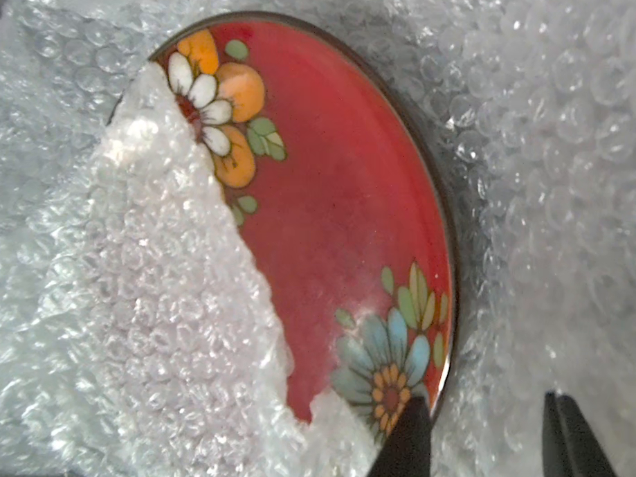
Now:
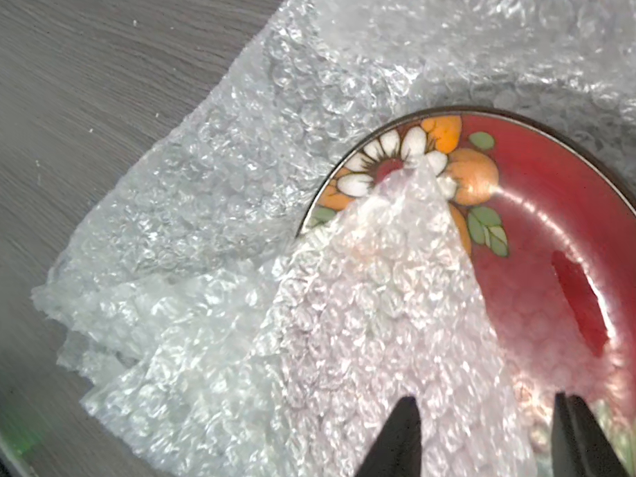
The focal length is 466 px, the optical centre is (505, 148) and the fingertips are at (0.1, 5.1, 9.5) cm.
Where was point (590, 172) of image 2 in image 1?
[320, 45]
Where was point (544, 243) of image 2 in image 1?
[311, 134]
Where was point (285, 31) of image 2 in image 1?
out of view
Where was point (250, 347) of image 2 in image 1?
[36, 308]
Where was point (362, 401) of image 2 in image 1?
[157, 335]
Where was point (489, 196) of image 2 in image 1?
[261, 106]
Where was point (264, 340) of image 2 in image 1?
[50, 297]
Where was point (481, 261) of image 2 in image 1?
[265, 171]
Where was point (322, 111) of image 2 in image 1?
[101, 73]
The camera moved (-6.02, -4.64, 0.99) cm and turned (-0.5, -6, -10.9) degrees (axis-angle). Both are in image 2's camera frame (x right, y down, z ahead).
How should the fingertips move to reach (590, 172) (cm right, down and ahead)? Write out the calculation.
Match in image 1: (320, 45)
Lens distortion: small
Without the rotation = (320, 45) rotated by (0.5, 6, 10.9) degrees = (396, 17)
Parallax in x = 396 − 590 = -194 px
Pixels from centre = 396 − 505 = -109 px
Depth = (focal length × move right − pixels from centre × move ahead) / parallax = (466 × (-6.02) − (-109) × 0.99) / (-194) = (-2805.32 − (-107.91)) / (-194) = -2697.41 / (-194) = 13.9 cm
Right of the camera = (x − centre x) × depth / focal length = (590 − 505) × 13.9 / 466 = 2.5 cm
Down from the camera = (y − centre y) × depth / focal length = (172 − 148) × 13.9 / 466 = 0.7 cm
Offset = (right, down, depth) − fingertips = (2.5, 0.7, 13.9) − (0.1, 5.1, 9.5) = (2.4, -4.4, 4.4) cm
Is that point where the fingertips would close? no
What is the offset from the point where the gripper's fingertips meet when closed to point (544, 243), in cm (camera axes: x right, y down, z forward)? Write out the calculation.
Match in image 1: (311, 134)
Lens distortion: small
Without the rotation = (311, 134) rotated by (0.5, 6, 10.9) degrees = (372, 100)
Parallax in x = 372 − 544 = -172 px
Pixels from centre = 372 − 505 = -133 px
Depth = (focal length × move right − pixels from centre × move ahead) / parallax = (466 × (-6.02) − (-133) × 0.99) / (-172) = (-2805.32 − (-131.67)) / (-172) = -2673.65 / (-172) = 15.5 cm
Right of the camera ≈ 1.3 cm
Down from the camera ≈ 3.0 cm
Offset = (right, down, depth) − fingertips = (1.3, 3.0, 15.5) − (0.1, 5.1, 9.5) = (1.2, -2.1, 6.0) cm
Is that point where the fingertips would close? no
